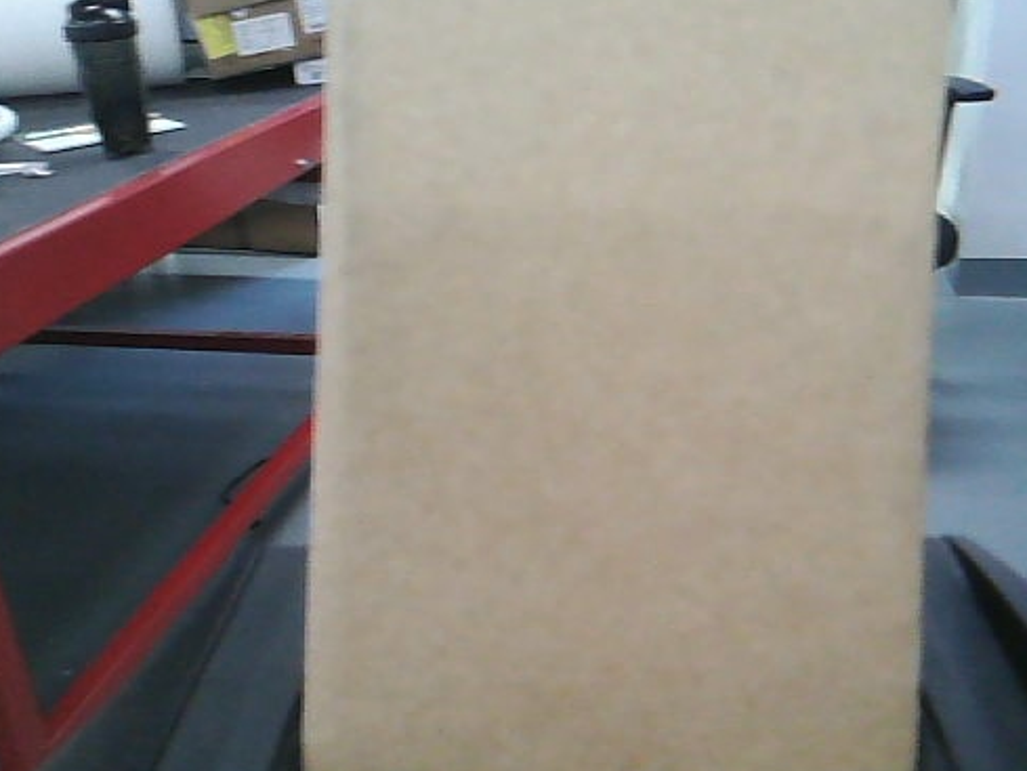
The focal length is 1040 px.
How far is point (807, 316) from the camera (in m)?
0.081
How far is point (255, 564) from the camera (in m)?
0.104
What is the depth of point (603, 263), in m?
0.083
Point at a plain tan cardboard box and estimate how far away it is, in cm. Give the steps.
Position in the image: (622, 362)
Endpoints: (321, 353), (929, 365)
Apparent size = √((929 − 321)² + (365 − 353)²) = 608 px
Actual size ≈ 4.9 cm
Distance from the camera = focal length × actual size ÷ apparent size = 1040 × 4.9 ÷ 608 = 8.4 cm
